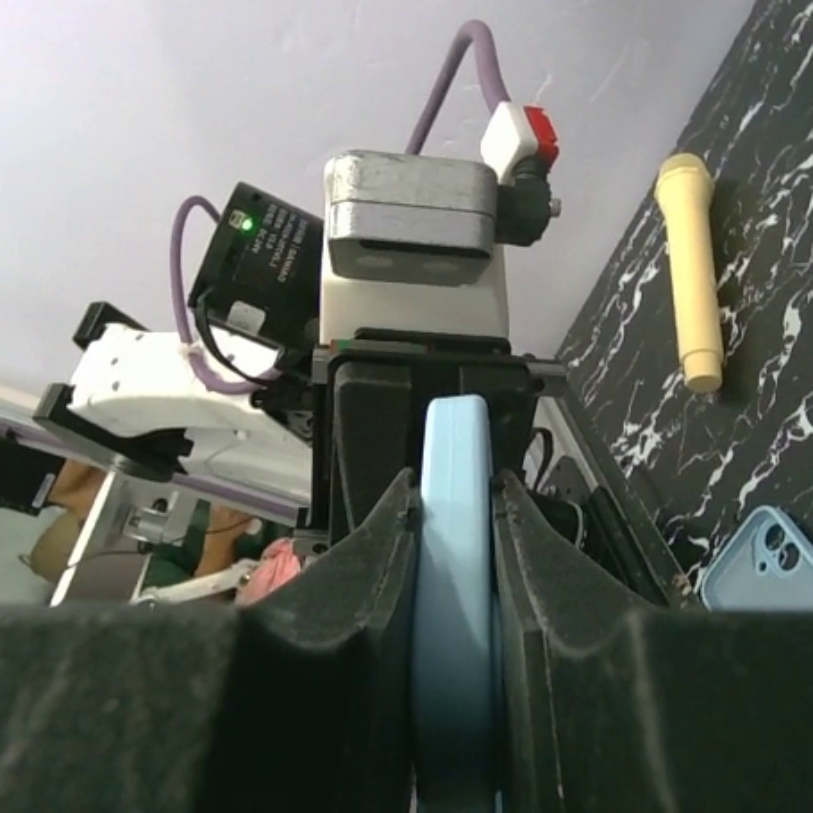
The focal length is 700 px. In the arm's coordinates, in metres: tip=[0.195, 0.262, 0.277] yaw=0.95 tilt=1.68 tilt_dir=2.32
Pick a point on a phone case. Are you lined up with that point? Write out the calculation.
Phone case: at (771, 570)
Spot straight below the gripper: right of the image
Offset right in the image ≈ -0.109 m
Offset up in the image ≈ 0.153 m
Image right, in the arm's axes = (cos(yaw), sin(yaw)) = (cos(0.95), sin(0.95)) = (0.582, 0.813)
Image up, in the arm's axes = (-sin(yaw), cos(yaw)) = (-0.813, 0.582)
Move = offset right * image right + offset up * image up = -0.109 * (0.582, 0.813) + 0.153 * (-0.813, 0.582) = (-0.188, 0.000) m
Target = tip + move = (0.195, 0.262) + (-0.188, 0.000) = (0.007, 0.262) m
Length of the move = sqrt((-0.188)^2 + 0.000^2) = 0.188 m
Lined up (within 0.02 m)? 0.188 >= 0.02, so no
